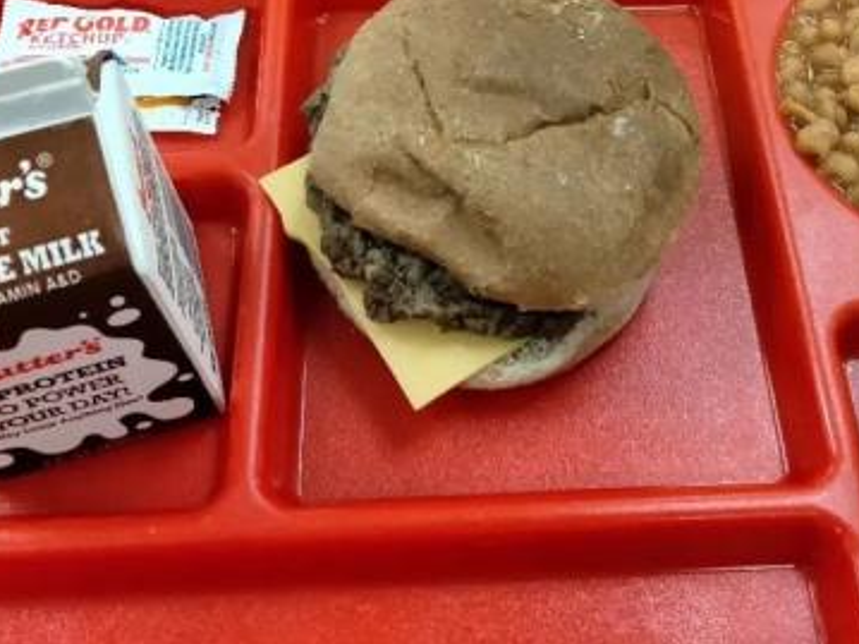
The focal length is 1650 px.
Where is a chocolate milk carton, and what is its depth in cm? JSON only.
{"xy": [3, 262], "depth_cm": 32.0}
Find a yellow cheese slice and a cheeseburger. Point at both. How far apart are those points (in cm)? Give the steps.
Yellow cheese slice: pixel (393, 341), depth ≈ 39.4 cm
Cheeseburger: pixel (503, 166), depth ≈ 38.1 cm
Gap in the image plane ≈ 4.9 cm
Depth gap = 39.4 - 38.1 = 1.3 cm
Distance = √(gap in the image plane² + depth gap²) = √(4.9² + 1.3²) = 5.1 cm
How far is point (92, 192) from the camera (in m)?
0.325
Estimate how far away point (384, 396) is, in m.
0.410
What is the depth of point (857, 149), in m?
0.434
